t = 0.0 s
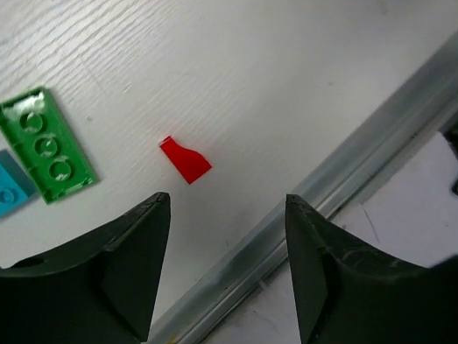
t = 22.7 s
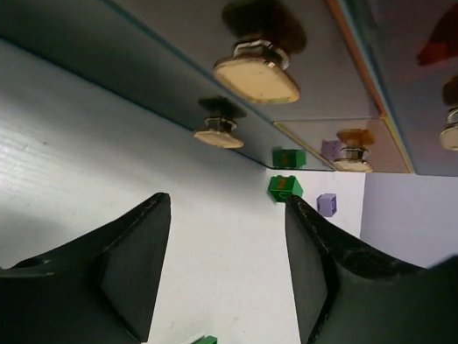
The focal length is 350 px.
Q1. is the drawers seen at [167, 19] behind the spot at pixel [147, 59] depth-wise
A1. No.

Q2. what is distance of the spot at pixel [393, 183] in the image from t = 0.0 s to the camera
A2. 27.4 centimeters.

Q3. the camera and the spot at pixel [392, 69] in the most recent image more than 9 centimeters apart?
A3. Yes.

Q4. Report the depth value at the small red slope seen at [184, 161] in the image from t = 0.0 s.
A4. 22.2 centimeters.

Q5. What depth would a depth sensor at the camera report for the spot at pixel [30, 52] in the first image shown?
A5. 20.2 centimeters.

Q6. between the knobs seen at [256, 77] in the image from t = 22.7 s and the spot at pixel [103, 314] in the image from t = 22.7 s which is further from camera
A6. The knobs seen at [256, 77] in the image from t = 22.7 s.

